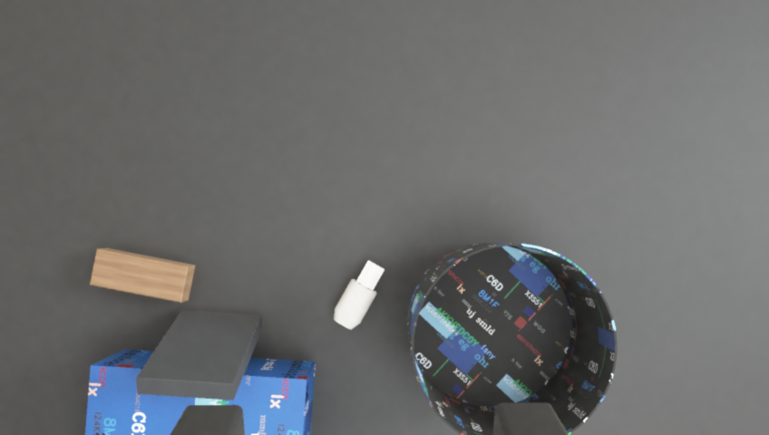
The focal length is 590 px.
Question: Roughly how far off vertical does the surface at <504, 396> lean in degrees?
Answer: 90 degrees

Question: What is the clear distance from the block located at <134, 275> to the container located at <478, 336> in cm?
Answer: 14 cm

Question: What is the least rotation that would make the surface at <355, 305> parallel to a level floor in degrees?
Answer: 2 degrees

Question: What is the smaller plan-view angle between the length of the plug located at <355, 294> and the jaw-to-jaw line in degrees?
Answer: 60 degrees

